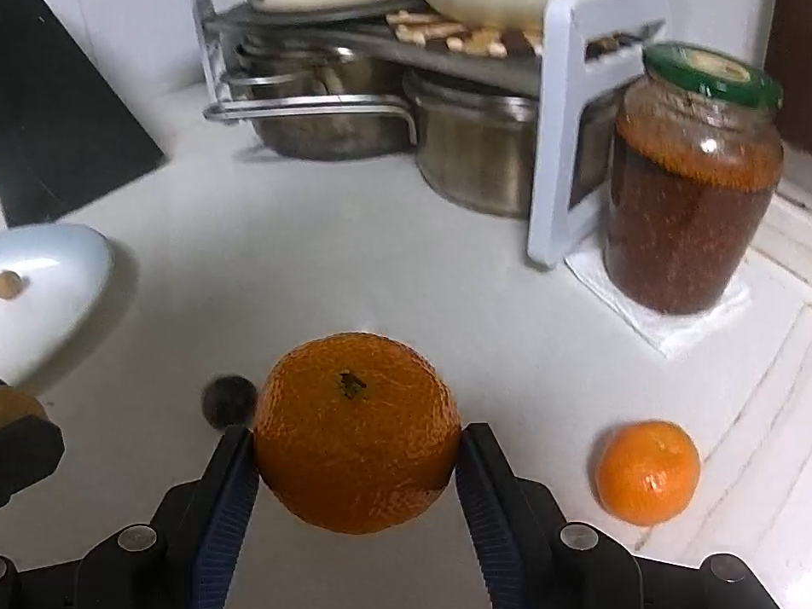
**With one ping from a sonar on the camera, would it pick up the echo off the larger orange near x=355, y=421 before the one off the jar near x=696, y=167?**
Yes.

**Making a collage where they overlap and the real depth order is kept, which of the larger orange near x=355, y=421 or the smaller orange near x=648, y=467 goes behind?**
The smaller orange.

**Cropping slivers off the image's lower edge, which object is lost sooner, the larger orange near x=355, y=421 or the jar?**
The larger orange.

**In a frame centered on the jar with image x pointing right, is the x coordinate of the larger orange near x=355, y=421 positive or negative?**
Negative.

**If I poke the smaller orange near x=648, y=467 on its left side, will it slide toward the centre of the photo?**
No.

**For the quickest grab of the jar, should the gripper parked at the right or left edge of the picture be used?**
Right.

